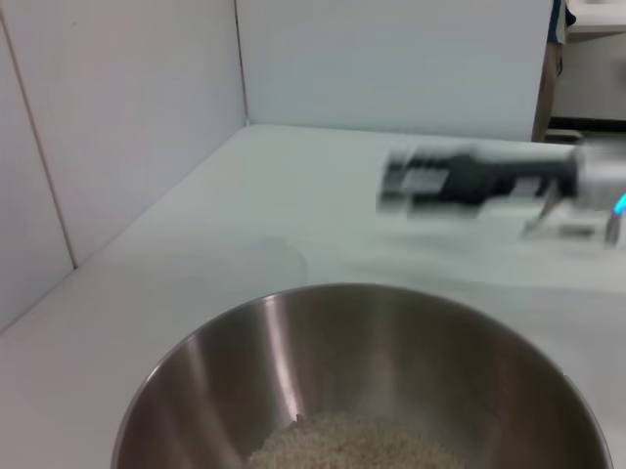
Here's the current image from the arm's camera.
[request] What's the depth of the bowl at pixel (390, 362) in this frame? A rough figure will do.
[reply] 38 centimeters
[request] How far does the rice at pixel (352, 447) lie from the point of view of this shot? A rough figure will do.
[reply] 37 centimeters
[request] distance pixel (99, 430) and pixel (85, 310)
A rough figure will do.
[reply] 14 centimeters
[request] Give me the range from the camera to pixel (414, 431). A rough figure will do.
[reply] 37 centimeters
